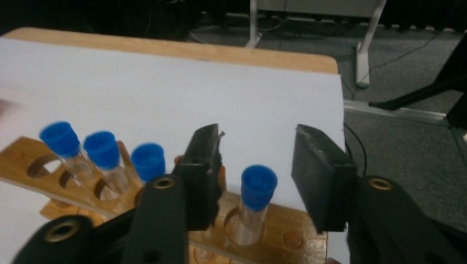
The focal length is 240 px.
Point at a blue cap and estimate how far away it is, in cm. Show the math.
Location: (58, 136)
Endpoints: (49, 125), (77, 153)
Apparent size = sqrt((77 - 49)^2 + (153 - 125)^2) = 40 px
Physical size: about 2.2 cm
Depth = focal length * physical size / apparent size = 240 * 2.2 / 40 = 13.2 cm
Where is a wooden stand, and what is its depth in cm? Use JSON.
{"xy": [291, 244], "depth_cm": 12.5}
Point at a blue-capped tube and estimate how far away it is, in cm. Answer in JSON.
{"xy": [250, 234], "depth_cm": 12.5}
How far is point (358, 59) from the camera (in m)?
1.487
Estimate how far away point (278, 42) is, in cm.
177.0
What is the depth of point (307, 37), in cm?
180.3
